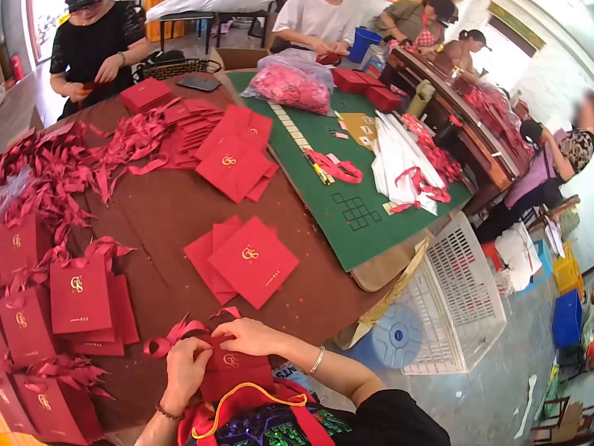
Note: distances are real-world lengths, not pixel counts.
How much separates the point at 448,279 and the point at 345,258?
104.1 centimetres

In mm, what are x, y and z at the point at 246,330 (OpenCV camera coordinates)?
(-78, 170, 355)

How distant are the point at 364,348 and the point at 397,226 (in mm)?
446

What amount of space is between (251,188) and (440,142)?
3.465 ft

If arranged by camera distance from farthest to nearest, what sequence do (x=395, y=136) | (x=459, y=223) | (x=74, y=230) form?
1. (x=459, y=223)
2. (x=395, y=136)
3. (x=74, y=230)

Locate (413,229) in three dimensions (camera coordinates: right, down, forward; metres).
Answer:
(0.363, 0.022, 0.699)

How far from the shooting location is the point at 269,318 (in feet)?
1.51

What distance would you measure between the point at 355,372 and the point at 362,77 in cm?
127.3

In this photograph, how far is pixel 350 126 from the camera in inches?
34.51

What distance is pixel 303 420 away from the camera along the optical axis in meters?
0.23

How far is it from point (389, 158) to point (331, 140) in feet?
0.75

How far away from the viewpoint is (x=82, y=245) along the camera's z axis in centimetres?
40.0

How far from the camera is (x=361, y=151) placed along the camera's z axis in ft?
2.66

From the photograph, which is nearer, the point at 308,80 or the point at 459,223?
the point at 308,80

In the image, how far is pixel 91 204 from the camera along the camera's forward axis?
1.487 ft

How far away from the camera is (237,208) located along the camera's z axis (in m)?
0.57

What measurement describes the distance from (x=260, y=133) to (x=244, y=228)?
0.29m

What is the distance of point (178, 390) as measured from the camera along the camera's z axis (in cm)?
27.5

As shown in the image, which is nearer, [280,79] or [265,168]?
[265,168]

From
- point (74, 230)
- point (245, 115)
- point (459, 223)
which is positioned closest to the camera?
point (74, 230)

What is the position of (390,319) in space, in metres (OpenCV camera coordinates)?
(0.350, 0.355, 0.813)

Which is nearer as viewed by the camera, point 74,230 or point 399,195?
point 74,230

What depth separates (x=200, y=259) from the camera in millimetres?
456
